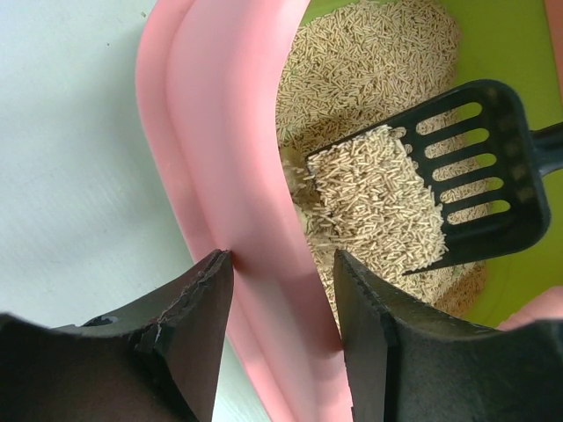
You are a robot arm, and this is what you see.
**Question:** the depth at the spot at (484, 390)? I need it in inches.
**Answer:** 1.7

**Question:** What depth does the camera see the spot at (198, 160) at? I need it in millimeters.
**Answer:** 130

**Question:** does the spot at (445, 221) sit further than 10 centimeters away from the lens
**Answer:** yes

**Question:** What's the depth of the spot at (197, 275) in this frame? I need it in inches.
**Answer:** 4.3

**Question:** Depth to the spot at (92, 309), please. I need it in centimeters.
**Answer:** 22.5

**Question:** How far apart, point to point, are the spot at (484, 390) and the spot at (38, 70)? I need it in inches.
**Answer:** 9.8

